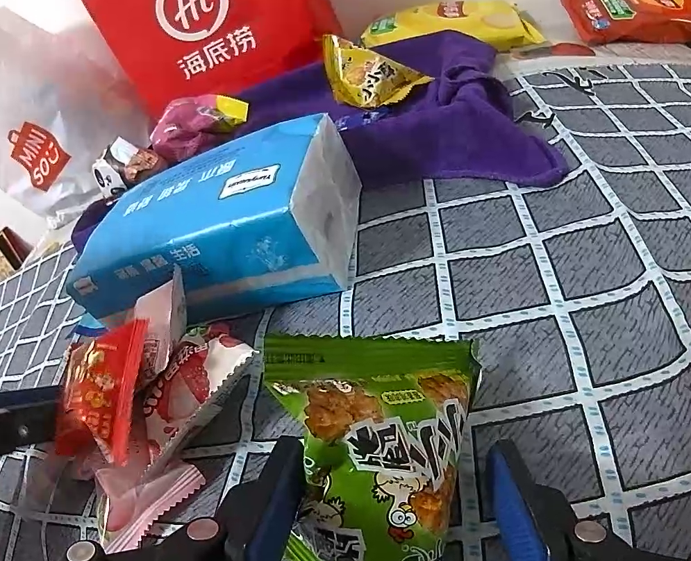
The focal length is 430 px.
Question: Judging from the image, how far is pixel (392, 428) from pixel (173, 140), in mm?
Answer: 297 millimeters

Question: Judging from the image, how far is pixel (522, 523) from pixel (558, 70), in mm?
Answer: 320 millimeters

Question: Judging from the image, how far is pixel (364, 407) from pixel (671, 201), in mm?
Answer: 172 millimeters

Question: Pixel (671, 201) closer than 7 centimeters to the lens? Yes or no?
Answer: no

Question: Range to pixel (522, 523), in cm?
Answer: 7.3 centimeters

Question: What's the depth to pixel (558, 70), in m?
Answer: 0.273 meters

